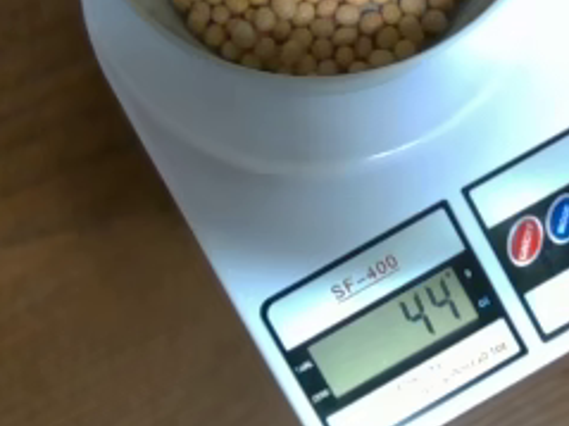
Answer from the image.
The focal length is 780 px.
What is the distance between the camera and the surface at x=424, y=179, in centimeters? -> Roughly 24.2 centimeters.
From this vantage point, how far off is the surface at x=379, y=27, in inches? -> 8.9 inches.
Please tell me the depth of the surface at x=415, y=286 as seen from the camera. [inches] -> It's about 9.4 inches away.
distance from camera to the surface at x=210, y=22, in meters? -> Around 0.231 meters.
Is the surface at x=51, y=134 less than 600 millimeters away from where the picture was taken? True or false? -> True
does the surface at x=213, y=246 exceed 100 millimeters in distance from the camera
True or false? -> True
